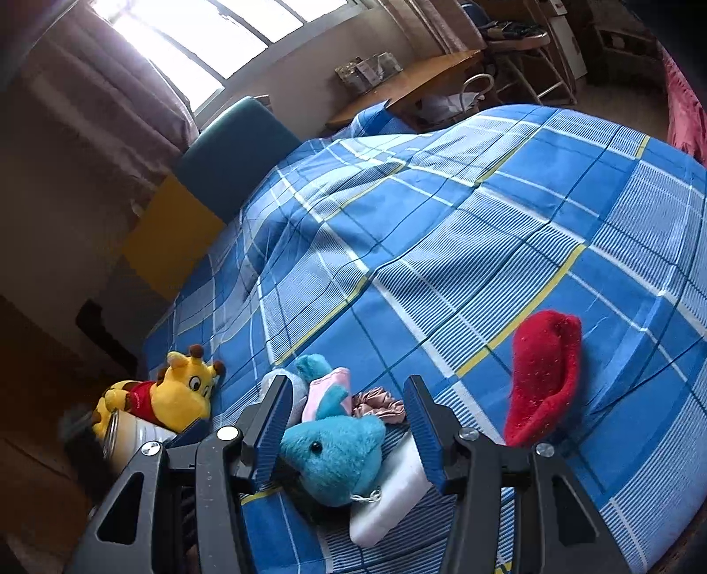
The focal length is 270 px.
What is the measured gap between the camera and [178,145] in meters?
0.74

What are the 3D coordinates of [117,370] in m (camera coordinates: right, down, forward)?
(-1.272, 0.341, 1.078)

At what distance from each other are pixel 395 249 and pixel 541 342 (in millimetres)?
211

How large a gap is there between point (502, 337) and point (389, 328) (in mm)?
112

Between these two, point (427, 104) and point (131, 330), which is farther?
point (131, 330)

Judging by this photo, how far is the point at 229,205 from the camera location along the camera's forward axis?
30.92 inches

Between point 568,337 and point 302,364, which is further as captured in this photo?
point 302,364

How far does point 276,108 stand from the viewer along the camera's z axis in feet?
2.96

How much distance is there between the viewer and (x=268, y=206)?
0.54m

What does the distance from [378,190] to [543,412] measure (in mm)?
376

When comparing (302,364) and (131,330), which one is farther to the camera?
(131,330)

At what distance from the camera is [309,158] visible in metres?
0.61

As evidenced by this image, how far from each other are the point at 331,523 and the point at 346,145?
713 millimetres

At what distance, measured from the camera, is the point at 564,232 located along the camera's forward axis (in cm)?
18.5

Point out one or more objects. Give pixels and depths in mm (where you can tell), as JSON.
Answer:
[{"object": "brown scrunchie", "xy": [380, 402]}, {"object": "white tin can", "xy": [128, 437]}, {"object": "blue plush animal", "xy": [336, 455], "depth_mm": 158}]

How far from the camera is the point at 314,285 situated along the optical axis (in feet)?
1.26

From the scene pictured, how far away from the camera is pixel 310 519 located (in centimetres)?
19.7

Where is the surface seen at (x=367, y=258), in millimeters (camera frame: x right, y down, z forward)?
(25, -62, 336)
